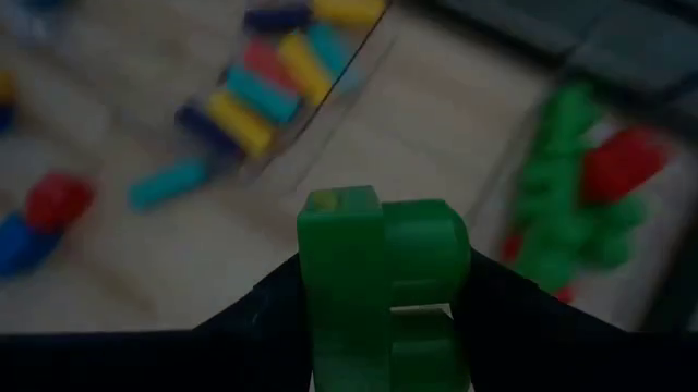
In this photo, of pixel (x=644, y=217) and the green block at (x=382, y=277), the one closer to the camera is the green block at (x=382, y=277).
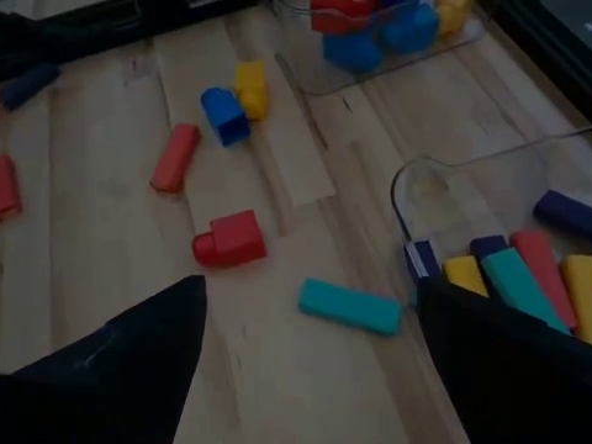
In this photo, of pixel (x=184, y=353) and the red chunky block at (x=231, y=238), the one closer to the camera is pixel (x=184, y=353).
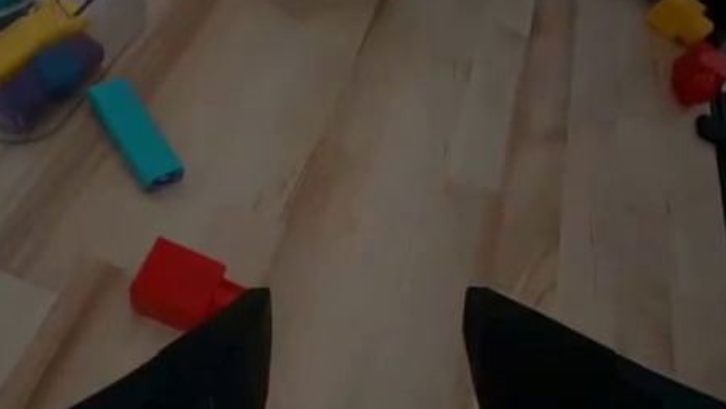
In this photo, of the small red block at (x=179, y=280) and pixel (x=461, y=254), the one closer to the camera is the small red block at (x=179, y=280).
